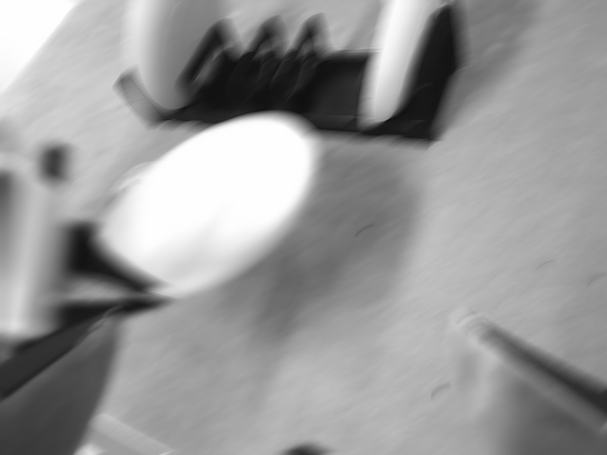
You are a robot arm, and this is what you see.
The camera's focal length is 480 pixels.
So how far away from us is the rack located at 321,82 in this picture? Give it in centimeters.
58.7
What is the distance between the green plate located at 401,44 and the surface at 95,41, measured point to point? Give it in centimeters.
69.0
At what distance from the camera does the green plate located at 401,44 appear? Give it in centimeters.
37.8
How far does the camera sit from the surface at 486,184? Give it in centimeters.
44.8
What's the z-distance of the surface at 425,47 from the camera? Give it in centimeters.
45.7
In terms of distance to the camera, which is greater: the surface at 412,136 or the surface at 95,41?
surface at 95,41
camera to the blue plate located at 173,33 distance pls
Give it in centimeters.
53.0
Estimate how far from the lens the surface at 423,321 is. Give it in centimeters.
40.4
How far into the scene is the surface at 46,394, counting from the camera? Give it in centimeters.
9.3
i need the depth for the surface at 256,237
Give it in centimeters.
34.9
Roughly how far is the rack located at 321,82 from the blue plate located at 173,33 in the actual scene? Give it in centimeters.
17.7
